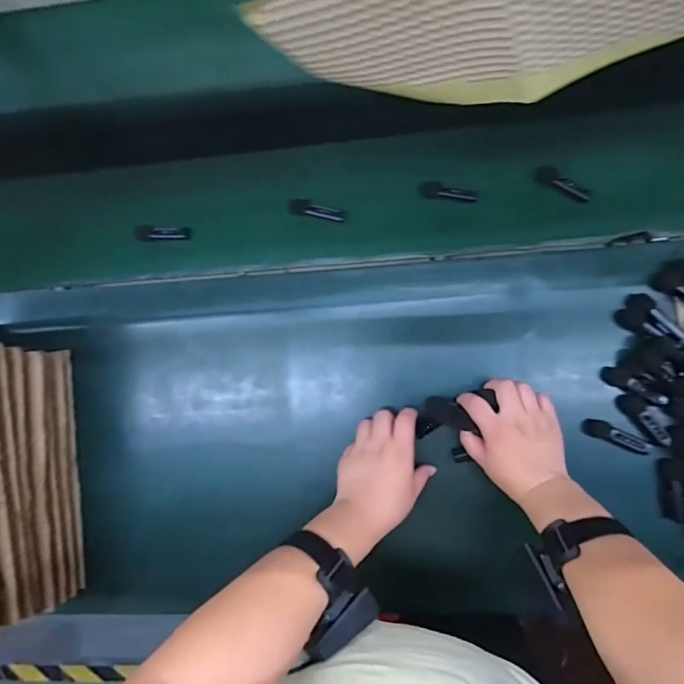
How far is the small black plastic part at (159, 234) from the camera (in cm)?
59.3
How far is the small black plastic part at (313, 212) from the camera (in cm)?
56.2
